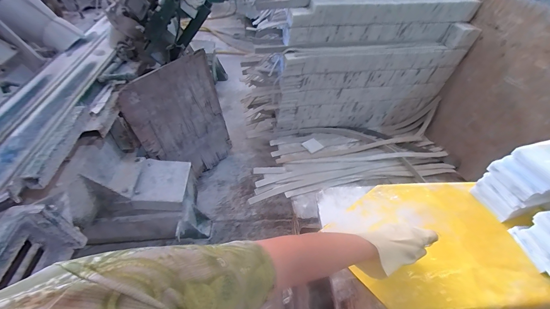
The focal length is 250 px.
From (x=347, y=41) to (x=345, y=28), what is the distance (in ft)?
0.222

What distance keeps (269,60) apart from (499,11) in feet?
3.999

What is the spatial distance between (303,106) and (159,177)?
2.991ft

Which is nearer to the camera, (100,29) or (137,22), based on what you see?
(137,22)

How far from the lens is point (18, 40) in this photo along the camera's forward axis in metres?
1.256

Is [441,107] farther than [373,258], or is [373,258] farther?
[441,107]

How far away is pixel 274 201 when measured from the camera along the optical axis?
1.602 m

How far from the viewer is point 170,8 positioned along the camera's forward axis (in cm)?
117.6

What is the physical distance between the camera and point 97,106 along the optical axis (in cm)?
109.3

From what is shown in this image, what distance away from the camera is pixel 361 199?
67.1cm

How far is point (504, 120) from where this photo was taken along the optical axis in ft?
4.091

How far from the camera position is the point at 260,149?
190.0 cm

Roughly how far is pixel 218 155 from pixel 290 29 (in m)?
0.949

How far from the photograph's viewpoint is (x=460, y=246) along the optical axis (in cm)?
57.6

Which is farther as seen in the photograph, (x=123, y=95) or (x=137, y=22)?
(x=137, y=22)

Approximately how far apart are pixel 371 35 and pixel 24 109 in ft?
5.471

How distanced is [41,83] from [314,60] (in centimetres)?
131.3

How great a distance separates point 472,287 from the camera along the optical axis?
1.671ft

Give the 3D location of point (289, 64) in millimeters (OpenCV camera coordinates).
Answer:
(78, -484, 1351)

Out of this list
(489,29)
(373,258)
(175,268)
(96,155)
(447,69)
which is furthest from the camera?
(447,69)

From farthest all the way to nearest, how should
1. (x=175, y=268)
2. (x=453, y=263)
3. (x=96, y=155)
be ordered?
(x=96, y=155) > (x=453, y=263) > (x=175, y=268)

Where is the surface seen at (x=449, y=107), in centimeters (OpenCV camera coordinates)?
(104.6, -28.2, 150.8)

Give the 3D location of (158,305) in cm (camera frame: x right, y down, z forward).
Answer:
(-8.1, 10.5, 17.4)
